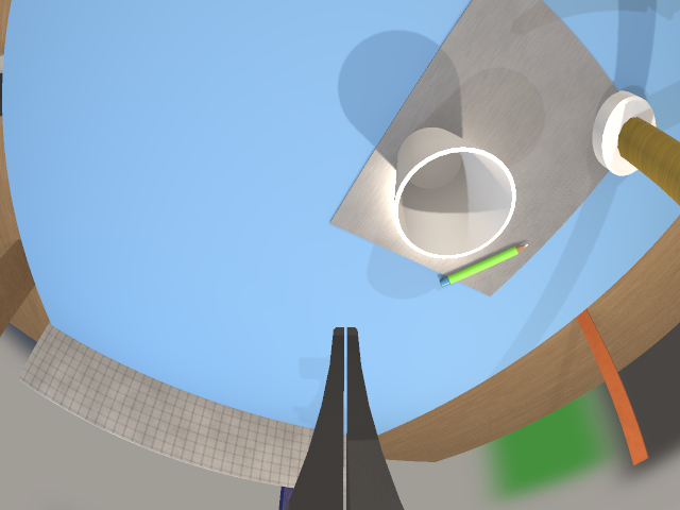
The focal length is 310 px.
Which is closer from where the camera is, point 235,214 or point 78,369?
point 235,214

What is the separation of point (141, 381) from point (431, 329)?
0.648 m

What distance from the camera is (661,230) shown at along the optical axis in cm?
28.2

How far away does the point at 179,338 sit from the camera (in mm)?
468

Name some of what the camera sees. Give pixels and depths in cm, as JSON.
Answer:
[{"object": "cup", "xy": [449, 194], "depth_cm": 25.8}, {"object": "pen", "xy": [481, 266], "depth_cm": 32.4}]

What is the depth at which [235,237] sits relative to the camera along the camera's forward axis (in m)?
0.324

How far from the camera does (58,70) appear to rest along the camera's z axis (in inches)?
7.25

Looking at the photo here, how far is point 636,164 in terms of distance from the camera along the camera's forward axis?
7.21 inches

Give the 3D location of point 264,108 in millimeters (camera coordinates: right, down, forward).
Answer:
(-64, -123, 234)

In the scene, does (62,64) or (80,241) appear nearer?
(62,64)

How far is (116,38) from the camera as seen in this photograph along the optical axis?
0.178m

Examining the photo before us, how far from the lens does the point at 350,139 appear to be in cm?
25.1

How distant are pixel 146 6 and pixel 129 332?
526 mm

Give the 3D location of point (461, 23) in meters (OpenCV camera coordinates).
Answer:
(0.094, -0.178, 0.178)

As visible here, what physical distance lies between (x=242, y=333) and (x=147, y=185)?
25.8cm

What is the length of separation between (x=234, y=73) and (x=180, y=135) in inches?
3.16

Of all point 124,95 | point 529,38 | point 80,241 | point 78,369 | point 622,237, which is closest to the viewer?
point 529,38

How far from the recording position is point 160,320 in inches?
17.22
